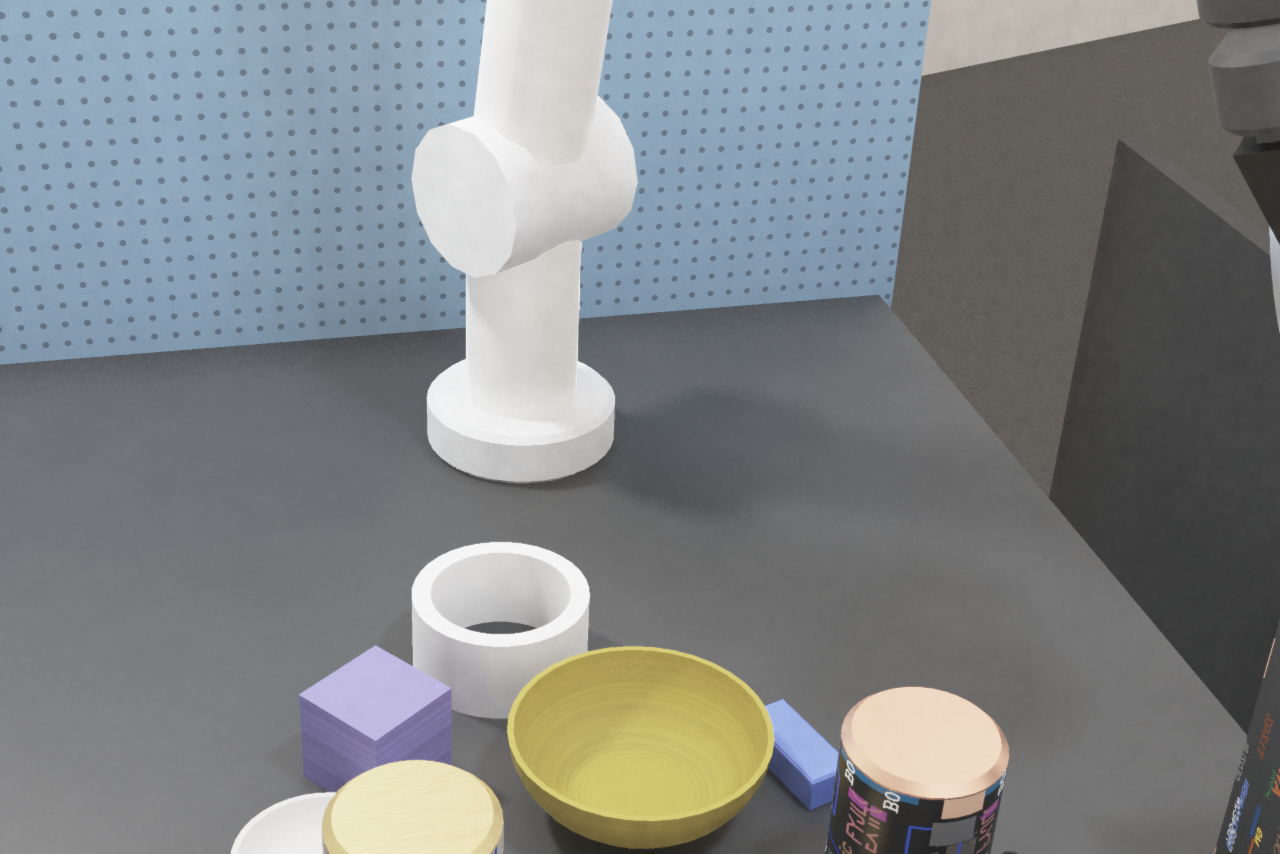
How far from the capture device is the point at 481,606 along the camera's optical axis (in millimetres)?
1030

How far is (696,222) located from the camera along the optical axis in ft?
4.446

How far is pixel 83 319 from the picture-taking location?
126.7cm

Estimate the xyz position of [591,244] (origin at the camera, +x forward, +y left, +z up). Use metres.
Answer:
(1.341, 0.036, 0.135)

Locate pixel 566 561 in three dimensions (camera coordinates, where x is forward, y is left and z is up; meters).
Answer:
(1.009, 0.041, -0.075)

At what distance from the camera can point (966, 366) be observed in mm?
3189

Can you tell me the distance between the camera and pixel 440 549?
43.22 inches

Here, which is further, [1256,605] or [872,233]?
[872,233]

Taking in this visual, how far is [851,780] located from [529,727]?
0.634ft

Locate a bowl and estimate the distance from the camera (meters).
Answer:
[640, 745], 0.944 meters

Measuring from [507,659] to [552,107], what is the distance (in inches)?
12.87

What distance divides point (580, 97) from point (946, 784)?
48.0cm

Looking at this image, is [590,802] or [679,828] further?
[590,802]

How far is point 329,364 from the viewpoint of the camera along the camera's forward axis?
1290mm

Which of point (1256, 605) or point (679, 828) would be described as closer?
point (679, 828)

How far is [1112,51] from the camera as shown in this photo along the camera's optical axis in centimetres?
474.0

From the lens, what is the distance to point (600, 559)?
1.097m

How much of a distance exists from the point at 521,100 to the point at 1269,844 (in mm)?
568
